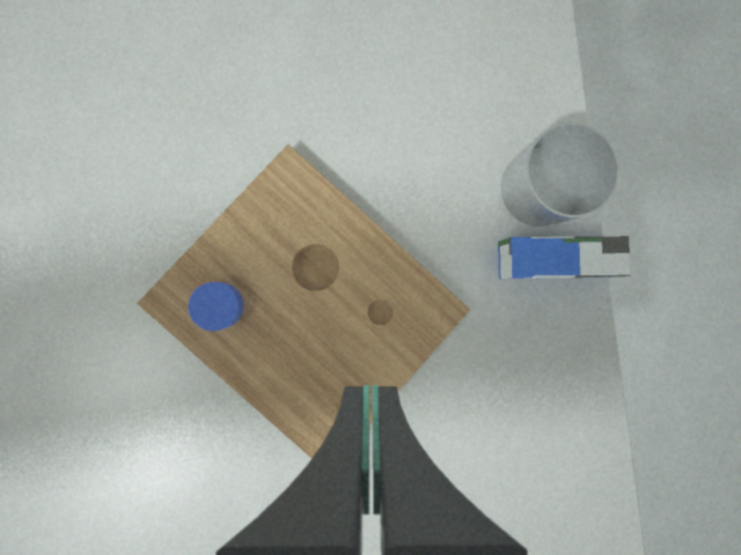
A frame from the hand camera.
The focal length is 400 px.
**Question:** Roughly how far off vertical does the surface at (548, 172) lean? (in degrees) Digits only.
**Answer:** 90

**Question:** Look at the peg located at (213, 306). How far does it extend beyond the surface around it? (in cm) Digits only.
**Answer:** 1.0

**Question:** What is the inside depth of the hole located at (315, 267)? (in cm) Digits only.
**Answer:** 0.7

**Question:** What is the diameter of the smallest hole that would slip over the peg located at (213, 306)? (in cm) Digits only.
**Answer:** 2.2

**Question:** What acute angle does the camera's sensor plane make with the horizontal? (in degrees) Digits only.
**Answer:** 4

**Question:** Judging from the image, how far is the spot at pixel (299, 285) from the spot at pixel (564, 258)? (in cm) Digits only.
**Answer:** 12.5

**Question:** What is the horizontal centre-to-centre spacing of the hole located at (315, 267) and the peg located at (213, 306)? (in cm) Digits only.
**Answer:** 4.8

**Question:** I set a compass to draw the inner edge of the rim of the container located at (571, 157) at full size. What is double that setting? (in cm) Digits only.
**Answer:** 4.0

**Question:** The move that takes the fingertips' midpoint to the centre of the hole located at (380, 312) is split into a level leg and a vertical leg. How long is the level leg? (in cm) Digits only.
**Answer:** 2.5

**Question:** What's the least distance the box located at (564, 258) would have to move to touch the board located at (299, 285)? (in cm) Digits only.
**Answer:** 2.3

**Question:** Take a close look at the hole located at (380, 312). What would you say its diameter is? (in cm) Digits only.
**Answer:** 1.2

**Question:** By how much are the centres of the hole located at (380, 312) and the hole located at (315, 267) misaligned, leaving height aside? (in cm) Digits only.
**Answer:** 3.7

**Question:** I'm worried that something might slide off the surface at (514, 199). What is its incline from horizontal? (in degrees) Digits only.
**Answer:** 88

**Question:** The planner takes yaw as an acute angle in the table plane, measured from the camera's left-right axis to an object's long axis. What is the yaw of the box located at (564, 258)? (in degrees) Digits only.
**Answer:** 1

